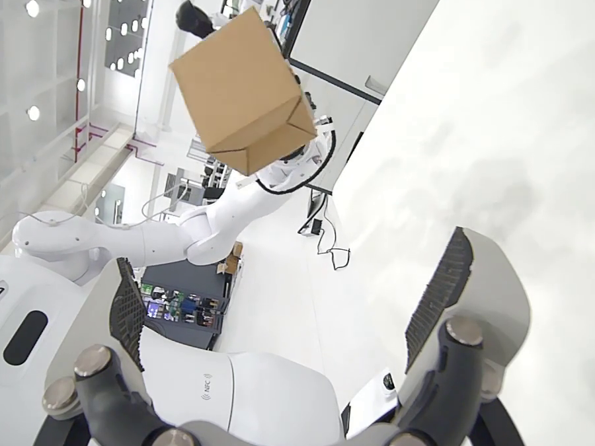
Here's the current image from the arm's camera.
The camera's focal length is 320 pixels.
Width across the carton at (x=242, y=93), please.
I'd put it at 8.4 cm.
